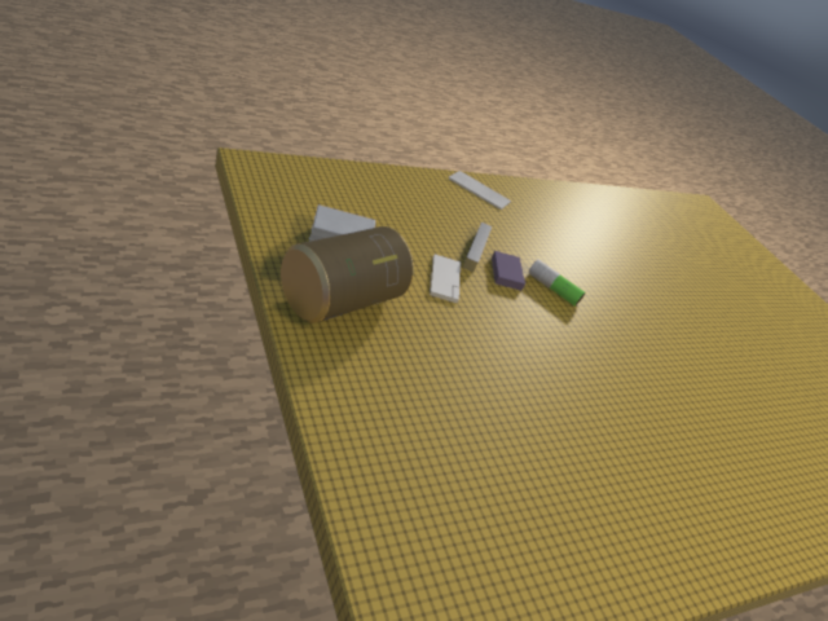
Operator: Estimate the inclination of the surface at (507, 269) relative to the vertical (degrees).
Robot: 90
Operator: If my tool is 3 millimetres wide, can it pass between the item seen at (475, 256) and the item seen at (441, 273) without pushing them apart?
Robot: Yep.
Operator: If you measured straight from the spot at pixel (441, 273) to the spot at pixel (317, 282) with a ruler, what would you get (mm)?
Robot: 199
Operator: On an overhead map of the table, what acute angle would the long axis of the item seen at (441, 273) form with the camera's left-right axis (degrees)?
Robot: 86
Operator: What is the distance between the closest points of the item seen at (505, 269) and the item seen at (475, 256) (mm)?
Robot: 13
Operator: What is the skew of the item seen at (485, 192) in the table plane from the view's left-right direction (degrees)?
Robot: 32
